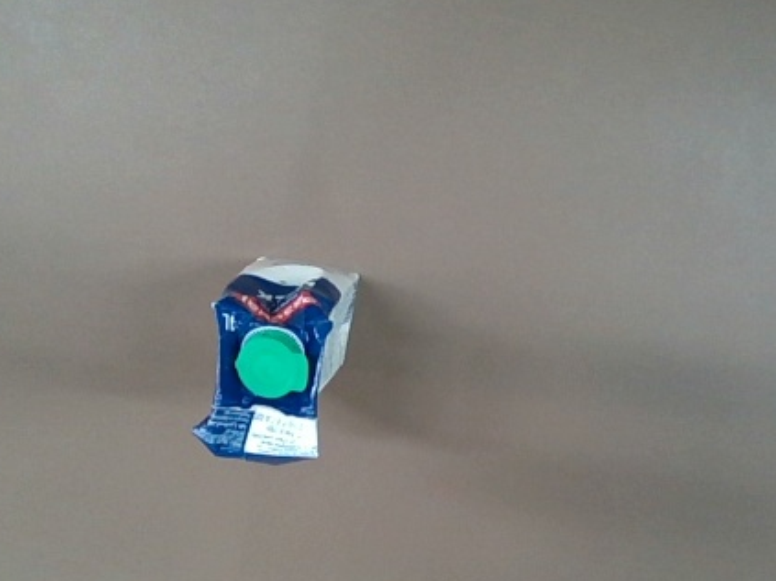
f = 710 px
Question: Is it true that the green cap at (270,363) is anywhere but the right half of the image?
Answer: yes

Question: The green cap at (270,363) lands on which side, right or left, if the image is flipped top-to-bottom?
Answer: left

